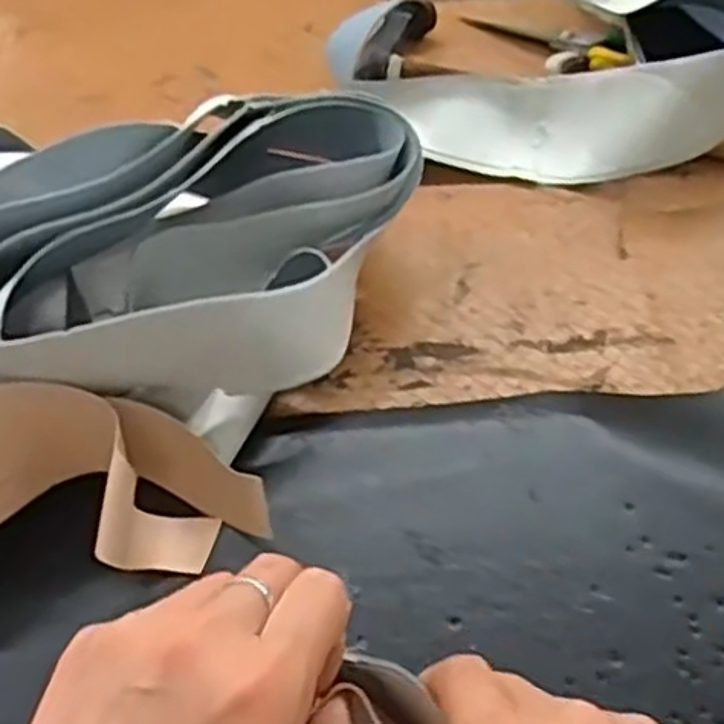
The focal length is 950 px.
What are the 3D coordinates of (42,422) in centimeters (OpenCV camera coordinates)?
(-13.1, 2.5, 39.1)

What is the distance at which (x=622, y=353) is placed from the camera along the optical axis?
18.93 inches

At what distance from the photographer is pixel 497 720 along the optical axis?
26.0cm

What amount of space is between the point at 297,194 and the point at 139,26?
27.2cm

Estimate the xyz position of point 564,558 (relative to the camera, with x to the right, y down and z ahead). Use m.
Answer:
(0.086, 0.083, 0.398)

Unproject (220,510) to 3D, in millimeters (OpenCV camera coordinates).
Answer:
(-59, 62, 397)

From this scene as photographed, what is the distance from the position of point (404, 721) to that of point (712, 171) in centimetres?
38.9

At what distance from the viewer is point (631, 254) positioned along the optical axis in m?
0.523

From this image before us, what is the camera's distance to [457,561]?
399 millimetres

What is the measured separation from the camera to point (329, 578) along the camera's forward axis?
288 millimetres

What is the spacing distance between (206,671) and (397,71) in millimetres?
424

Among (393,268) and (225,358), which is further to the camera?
(393,268)

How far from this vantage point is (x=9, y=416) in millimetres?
385

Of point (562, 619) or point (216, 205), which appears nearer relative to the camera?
point (562, 619)

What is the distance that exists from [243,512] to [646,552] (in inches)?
6.72

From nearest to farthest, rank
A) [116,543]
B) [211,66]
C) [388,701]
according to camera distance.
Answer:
[388,701] → [116,543] → [211,66]

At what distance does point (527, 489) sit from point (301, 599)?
16.5cm

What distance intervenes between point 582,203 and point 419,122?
105 millimetres

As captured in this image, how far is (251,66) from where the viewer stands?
634 millimetres

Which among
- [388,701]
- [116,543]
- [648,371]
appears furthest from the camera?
[648,371]

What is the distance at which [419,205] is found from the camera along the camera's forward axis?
536 millimetres

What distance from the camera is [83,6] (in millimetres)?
675

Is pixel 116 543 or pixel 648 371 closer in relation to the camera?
pixel 116 543
